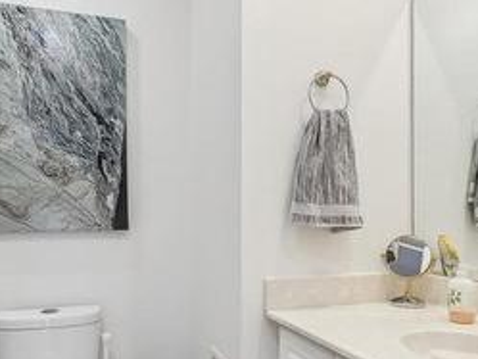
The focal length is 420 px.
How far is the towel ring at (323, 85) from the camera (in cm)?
135.5
